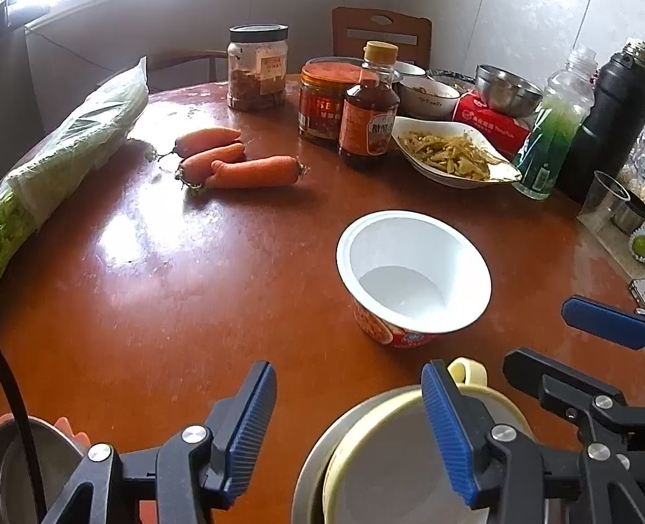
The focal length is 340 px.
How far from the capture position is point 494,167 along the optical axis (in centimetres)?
40.8

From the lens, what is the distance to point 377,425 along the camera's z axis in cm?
12.5

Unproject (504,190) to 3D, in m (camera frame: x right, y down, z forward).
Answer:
(0.248, -0.102, 0.408)

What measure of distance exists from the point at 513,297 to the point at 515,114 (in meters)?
0.322

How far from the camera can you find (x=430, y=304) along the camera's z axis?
0.260 meters

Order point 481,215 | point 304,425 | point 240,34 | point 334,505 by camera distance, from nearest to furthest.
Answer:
point 334,505
point 304,425
point 481,215
point 240,34

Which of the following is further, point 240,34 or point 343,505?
point 240,34

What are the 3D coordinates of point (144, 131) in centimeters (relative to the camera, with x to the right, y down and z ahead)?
(-28.3, -20.8, 45.1)

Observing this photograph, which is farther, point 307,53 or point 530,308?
point 307,53

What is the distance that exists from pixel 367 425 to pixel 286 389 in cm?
9.4

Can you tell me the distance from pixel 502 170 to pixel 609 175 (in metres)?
0.200

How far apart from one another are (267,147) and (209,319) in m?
0.263

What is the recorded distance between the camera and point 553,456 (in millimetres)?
61

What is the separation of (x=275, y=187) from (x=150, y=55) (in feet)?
3.627

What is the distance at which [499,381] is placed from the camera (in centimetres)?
22.0

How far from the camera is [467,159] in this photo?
39.7 centimetres

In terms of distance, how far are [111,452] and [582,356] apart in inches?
13.56

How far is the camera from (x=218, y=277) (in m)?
0.269

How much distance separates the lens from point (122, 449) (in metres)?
0.165

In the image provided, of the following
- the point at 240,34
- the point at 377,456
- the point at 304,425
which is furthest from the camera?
the point at 240,34

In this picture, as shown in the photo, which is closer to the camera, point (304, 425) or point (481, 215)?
point (304, 425)

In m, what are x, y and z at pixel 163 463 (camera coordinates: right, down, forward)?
(-0.040, 0.047, 0.064)

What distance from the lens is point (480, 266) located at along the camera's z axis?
0.749ft
